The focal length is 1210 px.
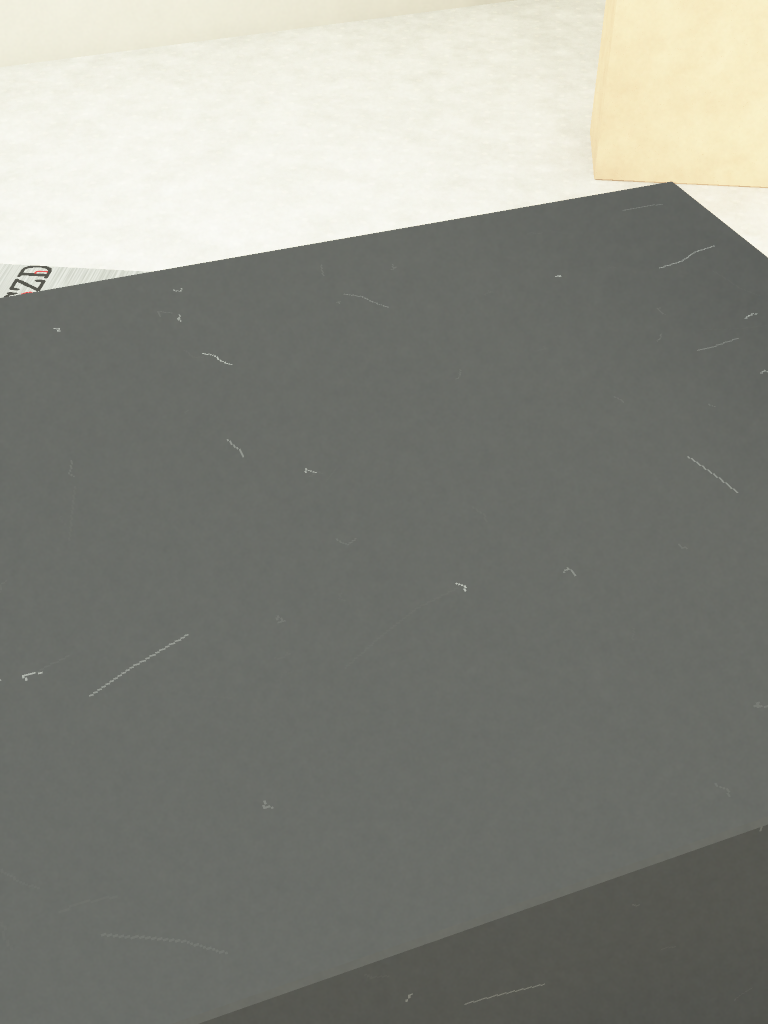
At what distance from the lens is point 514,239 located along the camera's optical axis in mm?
316

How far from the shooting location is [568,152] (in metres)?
2.41

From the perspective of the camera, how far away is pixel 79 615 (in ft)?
0.69

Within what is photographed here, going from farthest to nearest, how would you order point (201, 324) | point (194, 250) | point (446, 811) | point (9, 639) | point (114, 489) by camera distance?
point (194, 250)
point (201, 324)
point (114, 489)
point (9, 639)
point (446, 811)

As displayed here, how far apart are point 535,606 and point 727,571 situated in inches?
1.46

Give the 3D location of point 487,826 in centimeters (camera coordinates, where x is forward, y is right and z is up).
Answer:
(17.9, 1.5, -4.6)

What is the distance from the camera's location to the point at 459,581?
0.22 m

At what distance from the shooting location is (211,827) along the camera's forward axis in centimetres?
17.8

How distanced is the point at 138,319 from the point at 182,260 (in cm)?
184.3

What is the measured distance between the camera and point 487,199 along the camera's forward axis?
2.25 metres

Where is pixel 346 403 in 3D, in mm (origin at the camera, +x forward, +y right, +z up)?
(260, -8, 23)

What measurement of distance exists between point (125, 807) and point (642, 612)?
0.09 metres

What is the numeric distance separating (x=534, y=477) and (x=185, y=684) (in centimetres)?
8.3

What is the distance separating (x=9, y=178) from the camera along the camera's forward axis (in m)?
2.30

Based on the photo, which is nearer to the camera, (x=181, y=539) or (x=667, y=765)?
(x=667, y=765)

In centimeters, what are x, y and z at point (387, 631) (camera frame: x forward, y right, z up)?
(20.9, 0.1, -2.1)

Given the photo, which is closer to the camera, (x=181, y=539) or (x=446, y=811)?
(x=446, y=811)

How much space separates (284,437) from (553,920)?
11.5cm

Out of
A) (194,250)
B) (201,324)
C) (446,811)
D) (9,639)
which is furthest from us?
(194,250)

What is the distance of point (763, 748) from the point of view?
0.19 meters

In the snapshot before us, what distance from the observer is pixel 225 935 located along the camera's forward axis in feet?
0.54

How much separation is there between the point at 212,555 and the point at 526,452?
0.07 m
